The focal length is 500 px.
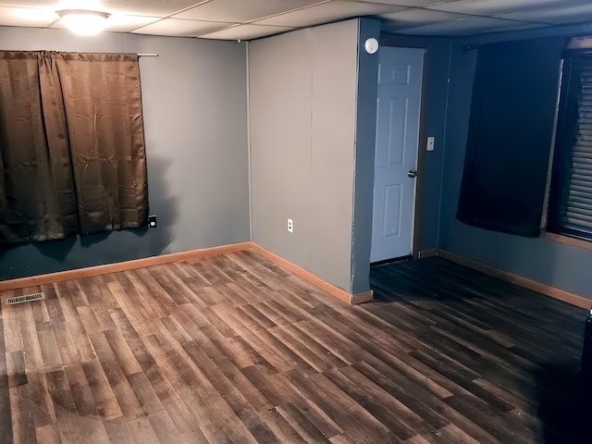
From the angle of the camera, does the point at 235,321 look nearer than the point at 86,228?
Yes

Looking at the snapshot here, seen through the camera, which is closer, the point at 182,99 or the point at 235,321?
the point at 235,321

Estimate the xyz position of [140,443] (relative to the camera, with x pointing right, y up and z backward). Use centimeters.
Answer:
(-75, -107, -241)

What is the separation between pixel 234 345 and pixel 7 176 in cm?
242

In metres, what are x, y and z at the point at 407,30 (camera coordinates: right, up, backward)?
(0.94, 1.61, -4.22)

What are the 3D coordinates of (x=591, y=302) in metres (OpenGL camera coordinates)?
(2.32, -0.63, -3.92)

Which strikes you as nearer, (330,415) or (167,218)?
(330,415)

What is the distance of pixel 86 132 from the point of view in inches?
171

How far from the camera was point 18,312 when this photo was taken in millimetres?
3850

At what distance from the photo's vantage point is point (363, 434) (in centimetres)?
249

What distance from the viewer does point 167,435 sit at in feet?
8.12

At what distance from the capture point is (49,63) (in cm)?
410

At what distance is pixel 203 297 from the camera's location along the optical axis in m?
4.17

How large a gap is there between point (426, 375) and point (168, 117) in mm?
3258

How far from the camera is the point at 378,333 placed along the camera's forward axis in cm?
354

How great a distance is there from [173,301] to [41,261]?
131 centimetres

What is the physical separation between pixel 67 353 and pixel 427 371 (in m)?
2.30

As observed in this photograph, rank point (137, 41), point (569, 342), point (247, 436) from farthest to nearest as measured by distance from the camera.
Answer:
point (137, 41) → point (569, 342) → point (247, 436)

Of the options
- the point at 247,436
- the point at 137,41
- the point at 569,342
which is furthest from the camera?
the point at 137,41

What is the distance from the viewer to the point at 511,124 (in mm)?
4301

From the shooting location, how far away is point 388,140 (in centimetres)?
464

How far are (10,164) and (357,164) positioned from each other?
2832 mm

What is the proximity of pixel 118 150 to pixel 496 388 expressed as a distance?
3.58 m
